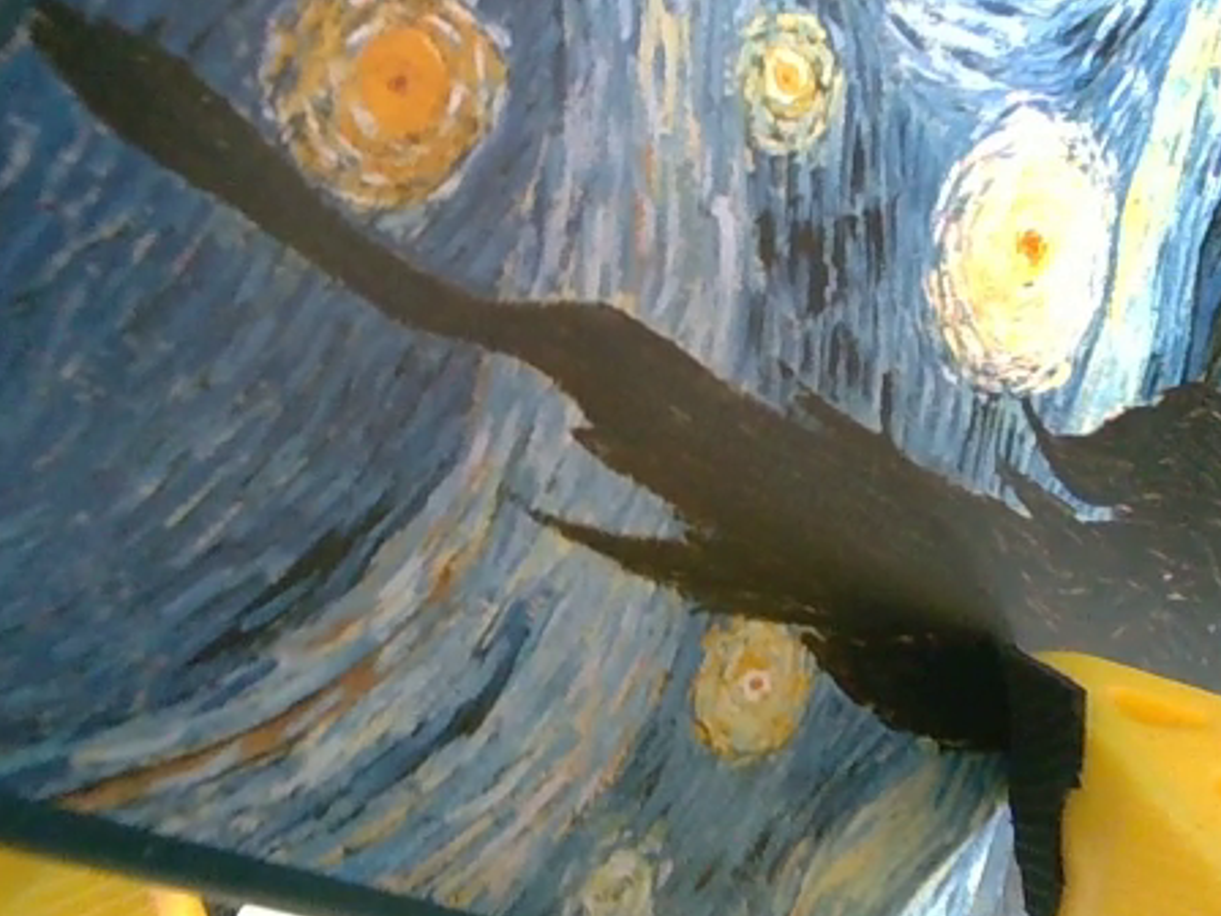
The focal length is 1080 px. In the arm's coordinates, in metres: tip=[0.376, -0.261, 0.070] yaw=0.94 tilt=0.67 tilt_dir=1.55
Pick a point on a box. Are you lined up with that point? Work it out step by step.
Box: at (630, 211)
Spot straight below the gripper: (623, 710)
Offset right in the picture: about -0.013 m
Offset up in the picture: about 0.044 m
Picture right, in the arm's axes = (cos(yaw), sin(yaw)) = (cos(0.94), sin(0.94)) = (0.590, 0.808)
Picture up, in the arm's axes = (-sin(yaw), cos(yaw)) = (-0.808, 0.590)
Move = offset right * picture right + offset up * picture up = -0.013 * (0.590, 0.808) + 0.044 * (-0.808, 0.590) = (-0.043, 0.015) m
New position = tip + move = (0.376, -0.261) + (-0.043, 0.015) = (0.333, -0.246) m
Length of the move = sqrt((-0.043)^2 + 0.015^2) = 0.046 m
Lined up (within 0.02 m)? 0.046 >= 0.02, so no
